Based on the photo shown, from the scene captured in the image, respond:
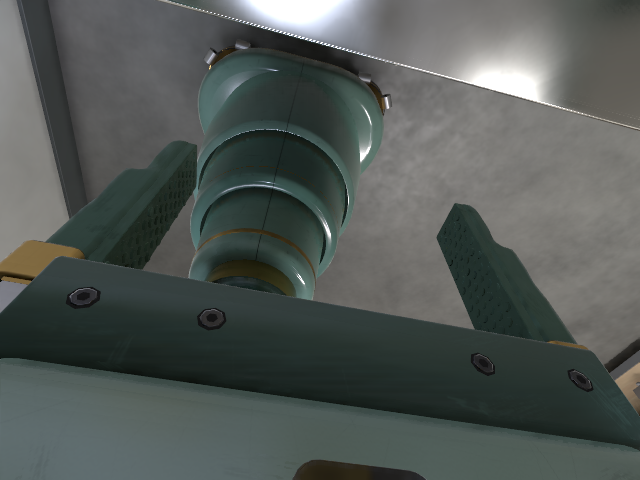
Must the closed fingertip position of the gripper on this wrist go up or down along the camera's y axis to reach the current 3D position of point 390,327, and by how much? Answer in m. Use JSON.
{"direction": "down", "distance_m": 0.037}

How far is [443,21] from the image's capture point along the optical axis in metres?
0.293

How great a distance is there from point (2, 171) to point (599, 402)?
1.236m

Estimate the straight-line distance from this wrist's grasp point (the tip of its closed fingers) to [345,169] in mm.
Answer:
486

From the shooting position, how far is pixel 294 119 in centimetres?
59.4

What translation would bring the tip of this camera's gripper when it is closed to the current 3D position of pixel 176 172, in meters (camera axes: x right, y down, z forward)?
(-0.053, -0.003, -0.031)

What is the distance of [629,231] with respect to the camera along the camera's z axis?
1.325 meters

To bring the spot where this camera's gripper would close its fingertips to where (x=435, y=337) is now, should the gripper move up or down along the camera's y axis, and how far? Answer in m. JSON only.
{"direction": "down", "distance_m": 0.039}

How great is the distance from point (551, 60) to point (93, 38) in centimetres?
115.3

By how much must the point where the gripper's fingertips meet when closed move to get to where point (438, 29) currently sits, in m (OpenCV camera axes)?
(0.099, -0.161, 0.146)

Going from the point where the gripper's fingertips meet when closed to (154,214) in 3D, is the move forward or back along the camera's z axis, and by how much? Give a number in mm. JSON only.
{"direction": "back", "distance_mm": 44}

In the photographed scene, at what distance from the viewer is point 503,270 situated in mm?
116

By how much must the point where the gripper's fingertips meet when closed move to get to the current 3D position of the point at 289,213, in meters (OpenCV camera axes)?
(-0.046, -0.018, 0.338)

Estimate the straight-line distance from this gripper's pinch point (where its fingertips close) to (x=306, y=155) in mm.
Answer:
433

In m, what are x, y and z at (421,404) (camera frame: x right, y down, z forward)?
(0.016, 0.026, 0.055)

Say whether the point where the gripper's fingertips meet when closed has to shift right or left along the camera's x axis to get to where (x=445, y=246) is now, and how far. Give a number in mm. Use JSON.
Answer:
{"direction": "right", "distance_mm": 53}

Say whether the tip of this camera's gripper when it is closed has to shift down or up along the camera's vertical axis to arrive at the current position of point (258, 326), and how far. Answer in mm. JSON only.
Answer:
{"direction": "down", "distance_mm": 35}

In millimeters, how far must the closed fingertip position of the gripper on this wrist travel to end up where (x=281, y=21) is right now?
224

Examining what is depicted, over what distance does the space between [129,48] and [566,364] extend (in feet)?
4.056

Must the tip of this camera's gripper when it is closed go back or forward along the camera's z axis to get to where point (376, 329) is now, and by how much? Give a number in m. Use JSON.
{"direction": "back", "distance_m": 0.086}
